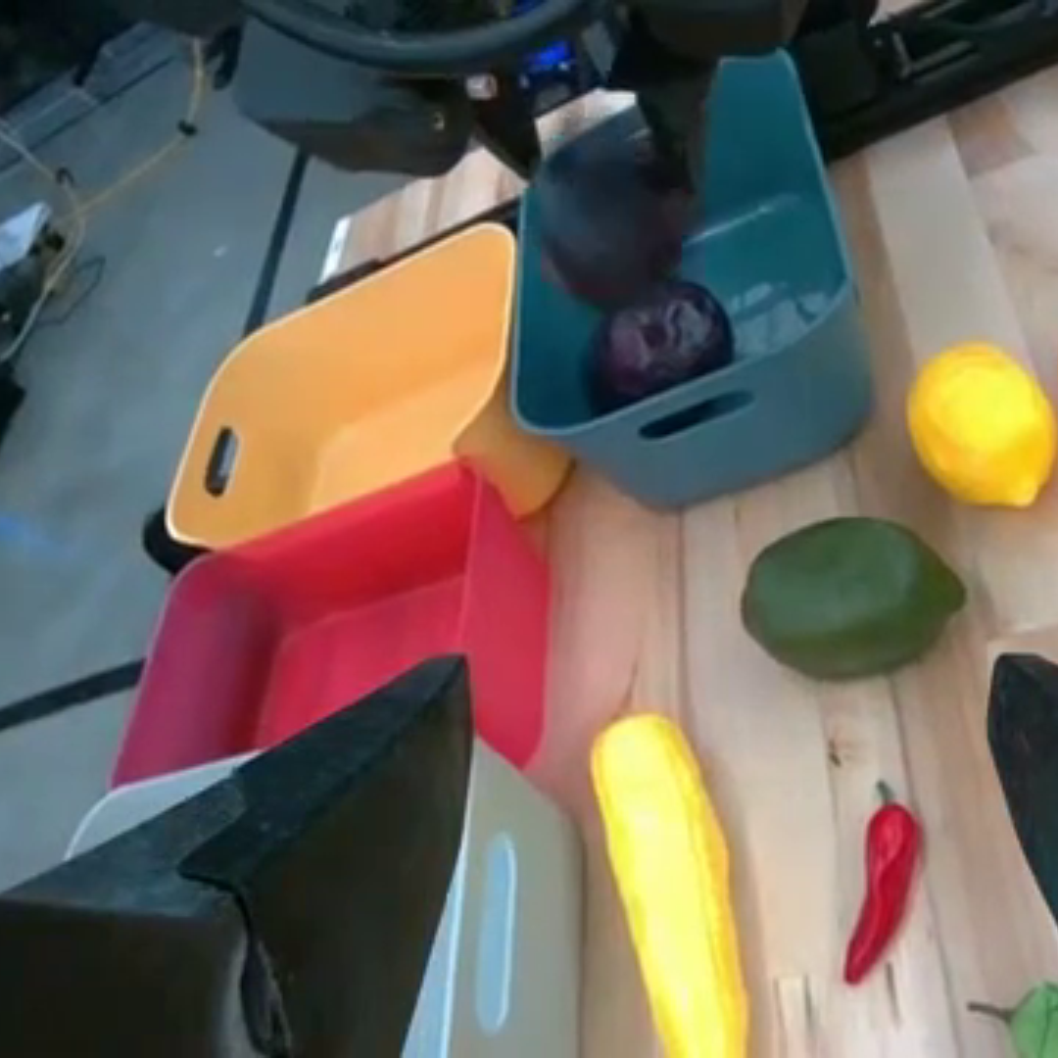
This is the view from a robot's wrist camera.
As far as I can tell, the lemon is 32.8 centimetres from the camera.
Width-wise, the dark green fruit comes in at 6.2 centimetres.
The true width of the lemon is 4.9 centimetres.
The camera is separated from the purple round by 41.7 centimetres.
The estimated depth of the red basket from the camera is 49.2 centimetres.
The small red chili lies at roughly 29.3 centimetres from the camera.
